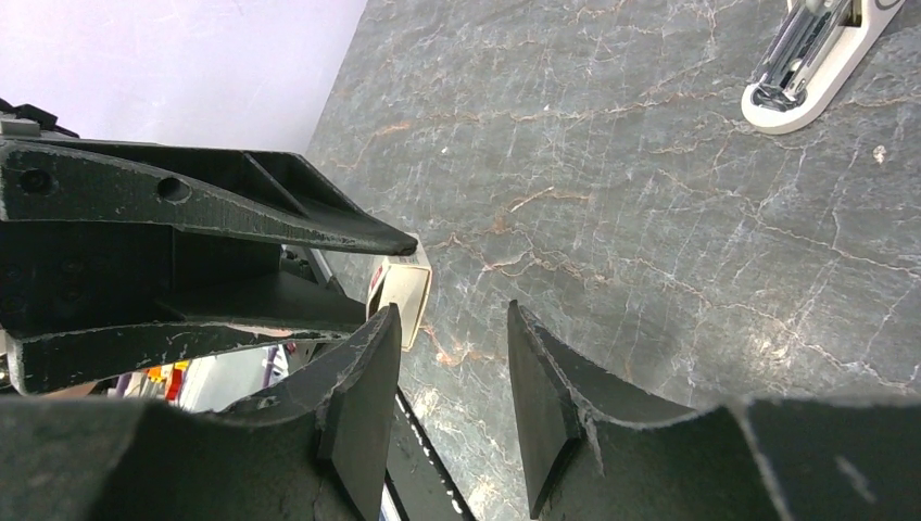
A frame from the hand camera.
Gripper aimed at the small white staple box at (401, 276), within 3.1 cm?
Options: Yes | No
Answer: Yes
